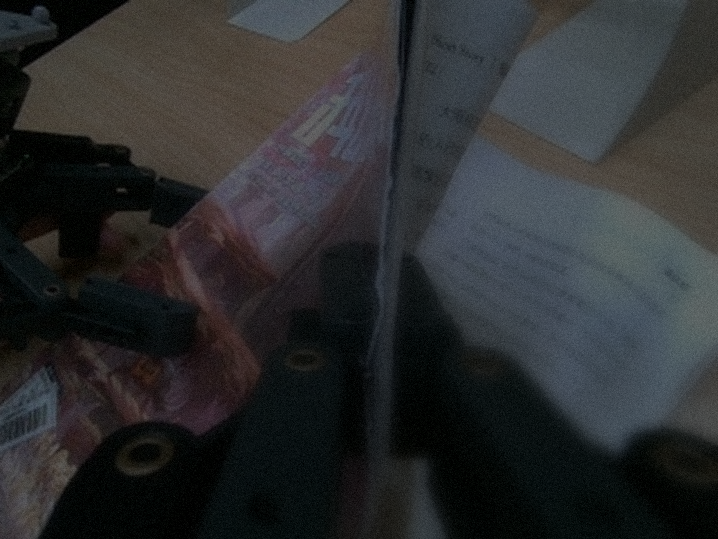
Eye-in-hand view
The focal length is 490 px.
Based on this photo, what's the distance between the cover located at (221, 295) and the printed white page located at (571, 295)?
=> 131 mm
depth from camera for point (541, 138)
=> 234 mm
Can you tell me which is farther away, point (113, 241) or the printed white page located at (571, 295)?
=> point (113, 241)
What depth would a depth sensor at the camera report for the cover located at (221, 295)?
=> 186 mm
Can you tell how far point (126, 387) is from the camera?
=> 186 mm
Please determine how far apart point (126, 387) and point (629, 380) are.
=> 181 mm
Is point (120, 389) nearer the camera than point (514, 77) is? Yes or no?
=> yes
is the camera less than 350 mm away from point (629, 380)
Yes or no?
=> yes
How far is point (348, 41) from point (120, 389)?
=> 258 mm
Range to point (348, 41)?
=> 324 mm
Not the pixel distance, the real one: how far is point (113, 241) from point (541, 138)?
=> 228 mm
